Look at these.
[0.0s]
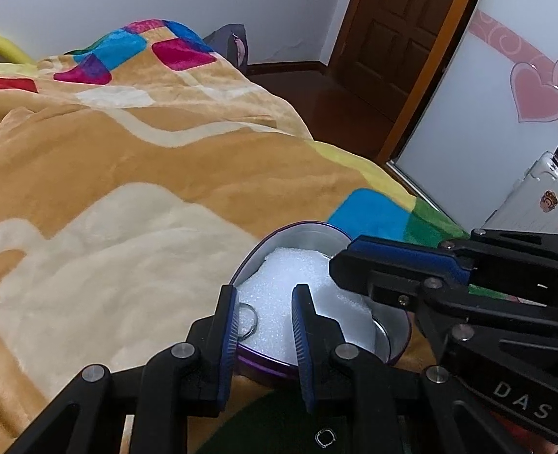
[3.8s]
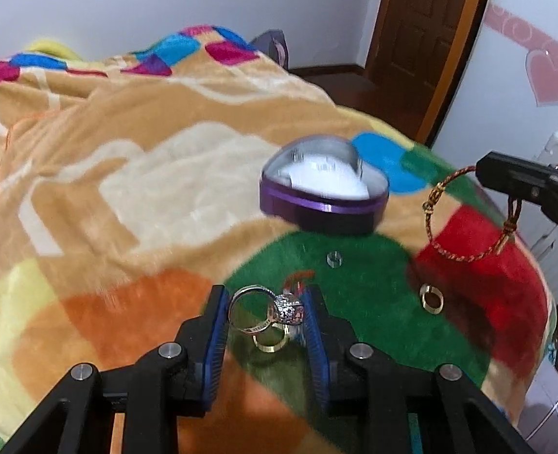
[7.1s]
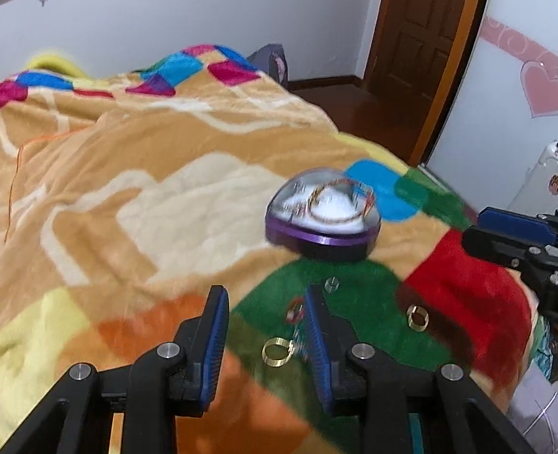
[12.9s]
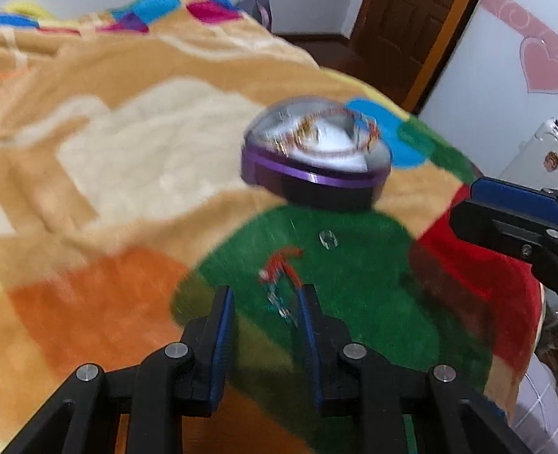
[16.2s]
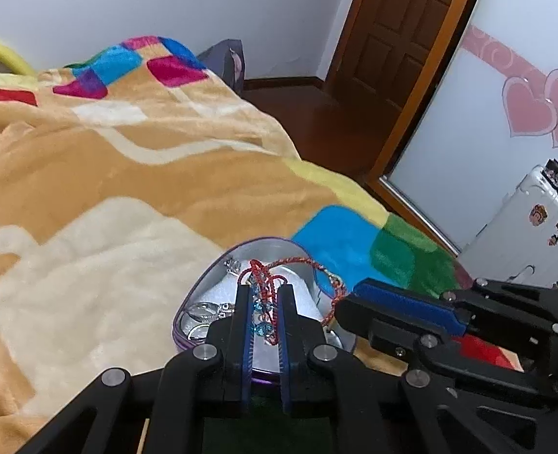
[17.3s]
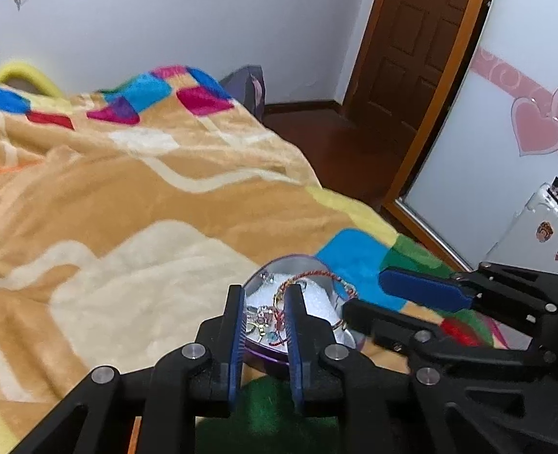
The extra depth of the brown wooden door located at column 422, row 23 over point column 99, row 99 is 74.6 centimetres.
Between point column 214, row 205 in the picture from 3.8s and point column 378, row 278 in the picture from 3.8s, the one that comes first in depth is point column 378, row 278 in the picture from 3.8s.
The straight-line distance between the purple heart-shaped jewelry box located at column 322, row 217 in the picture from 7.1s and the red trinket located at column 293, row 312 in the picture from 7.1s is 9.3 centimetres.
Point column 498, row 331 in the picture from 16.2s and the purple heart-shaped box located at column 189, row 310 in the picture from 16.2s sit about 15.9 centimetres from each other.
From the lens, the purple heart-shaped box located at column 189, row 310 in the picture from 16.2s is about 15.3 centimetres away.
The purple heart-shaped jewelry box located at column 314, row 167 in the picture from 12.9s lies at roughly 17.4 centimetres from the camera.
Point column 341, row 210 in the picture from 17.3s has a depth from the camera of 34.0 centimetres.
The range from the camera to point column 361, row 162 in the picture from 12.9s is 18.4 centimetres.
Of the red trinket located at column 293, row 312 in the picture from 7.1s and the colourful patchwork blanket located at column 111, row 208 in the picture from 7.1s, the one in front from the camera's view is the red trinket.
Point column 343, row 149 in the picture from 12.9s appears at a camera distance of 21.4 centimetres.
